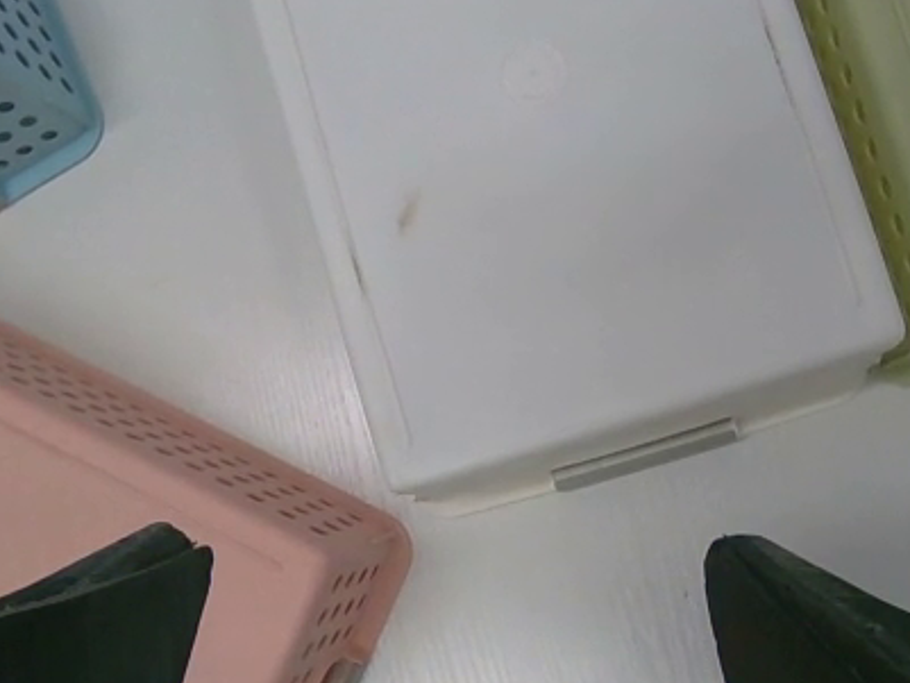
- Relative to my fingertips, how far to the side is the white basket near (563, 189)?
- Right by 0.04 metres.
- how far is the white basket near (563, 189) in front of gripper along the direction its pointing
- About 0.19 metres.
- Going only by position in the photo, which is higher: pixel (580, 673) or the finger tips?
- The finger tips.
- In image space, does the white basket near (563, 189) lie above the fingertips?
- Yes.
